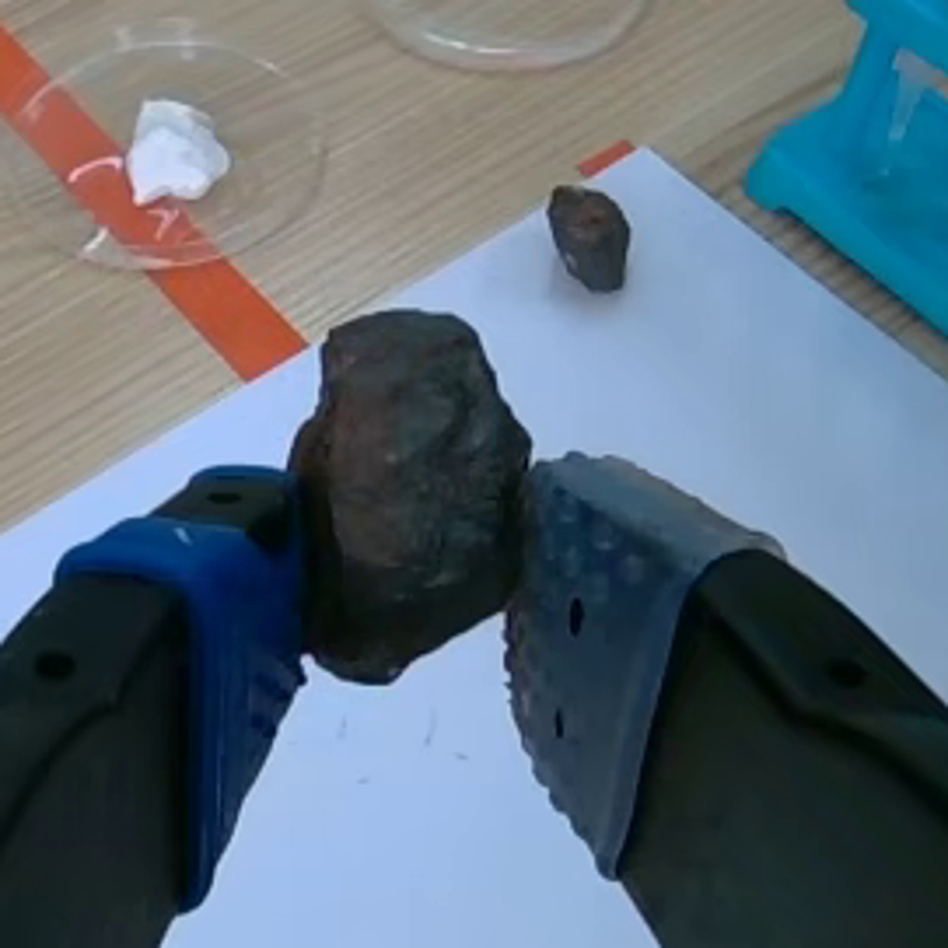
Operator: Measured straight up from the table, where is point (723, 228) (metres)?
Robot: Its height is 0.000 metres.
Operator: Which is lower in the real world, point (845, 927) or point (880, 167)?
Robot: It's point (880, 167).
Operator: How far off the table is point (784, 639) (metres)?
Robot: It's 0.180 metres up.
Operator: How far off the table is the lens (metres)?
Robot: The camera is at 0.272 metres.
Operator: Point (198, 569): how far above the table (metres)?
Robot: It's 0.174 metres up.
